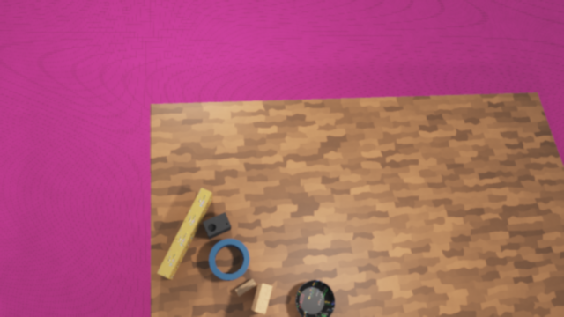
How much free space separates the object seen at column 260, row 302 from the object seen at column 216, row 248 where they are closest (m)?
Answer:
about 0.049 metres
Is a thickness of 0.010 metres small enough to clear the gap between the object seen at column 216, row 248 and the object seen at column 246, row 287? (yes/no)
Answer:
yes
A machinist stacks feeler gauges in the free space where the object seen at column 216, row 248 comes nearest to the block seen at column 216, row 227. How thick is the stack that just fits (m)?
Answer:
about 0.022 metres
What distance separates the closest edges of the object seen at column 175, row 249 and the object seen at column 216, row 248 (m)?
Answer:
about 0.063 metres
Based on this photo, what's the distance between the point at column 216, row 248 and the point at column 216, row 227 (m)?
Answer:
about 0.055 metres
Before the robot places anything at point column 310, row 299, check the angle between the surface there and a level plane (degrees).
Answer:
about 0°
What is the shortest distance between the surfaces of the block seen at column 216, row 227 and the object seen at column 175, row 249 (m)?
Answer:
about 0.010 metres
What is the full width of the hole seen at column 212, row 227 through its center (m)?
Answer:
about 0.021 metres
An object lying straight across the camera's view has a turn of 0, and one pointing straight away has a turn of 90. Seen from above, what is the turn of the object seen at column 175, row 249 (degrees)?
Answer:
about 67°
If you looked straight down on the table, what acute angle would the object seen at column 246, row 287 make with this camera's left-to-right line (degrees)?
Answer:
about 32°
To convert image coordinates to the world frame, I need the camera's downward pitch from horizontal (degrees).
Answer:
about 69°
